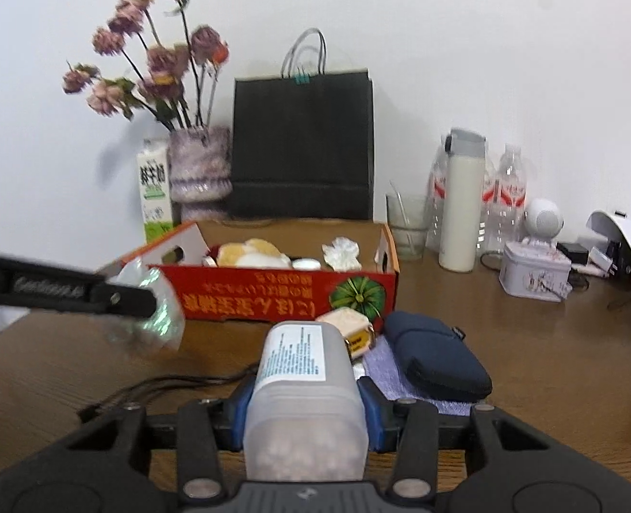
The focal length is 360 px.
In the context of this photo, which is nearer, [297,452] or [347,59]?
[297,452]

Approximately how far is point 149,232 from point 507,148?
0.750m

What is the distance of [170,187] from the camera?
0.695 meters

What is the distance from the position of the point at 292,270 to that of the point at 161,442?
0.283m

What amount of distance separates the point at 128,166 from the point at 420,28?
74.3cm

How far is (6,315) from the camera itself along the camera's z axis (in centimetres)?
118.0

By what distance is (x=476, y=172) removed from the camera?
0.508 m

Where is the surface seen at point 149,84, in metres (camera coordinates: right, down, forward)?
(-0.277, -0.301, 0.510)

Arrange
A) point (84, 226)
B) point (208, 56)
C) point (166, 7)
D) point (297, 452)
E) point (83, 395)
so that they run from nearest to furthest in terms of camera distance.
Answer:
point (297, 452)
point (83, 395)
point (208, 56)
point (166, 7)
point (84, 226)

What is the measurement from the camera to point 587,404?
0.783 feet

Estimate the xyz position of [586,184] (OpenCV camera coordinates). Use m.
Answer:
(0.559, -0.170, 0.575)

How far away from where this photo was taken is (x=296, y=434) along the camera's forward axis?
8.6 centimetres

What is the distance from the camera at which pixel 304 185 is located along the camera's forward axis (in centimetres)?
61.4

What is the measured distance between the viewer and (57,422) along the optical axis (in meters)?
0.224

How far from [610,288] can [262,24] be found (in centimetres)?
85.6

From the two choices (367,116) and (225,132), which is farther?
(225,132)

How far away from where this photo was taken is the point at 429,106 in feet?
2.036
